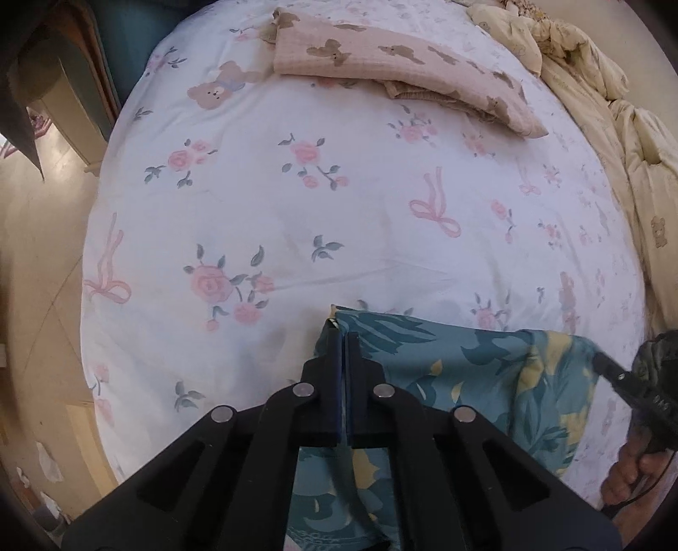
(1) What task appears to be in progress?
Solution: Folding cloth on a bed
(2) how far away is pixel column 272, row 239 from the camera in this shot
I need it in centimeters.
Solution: 16.2 cm
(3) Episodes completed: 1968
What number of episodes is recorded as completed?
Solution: 1968 episodes
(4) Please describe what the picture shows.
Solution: A black gripper is positioned over a patterned fabric item on a bed with a floral sheet, with a folded bear-print cloth and a cream duvet nearby.
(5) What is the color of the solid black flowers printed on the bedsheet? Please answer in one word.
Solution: Pink
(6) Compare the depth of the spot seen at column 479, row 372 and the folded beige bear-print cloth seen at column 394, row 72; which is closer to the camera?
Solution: the spot seen at column 479, row 372
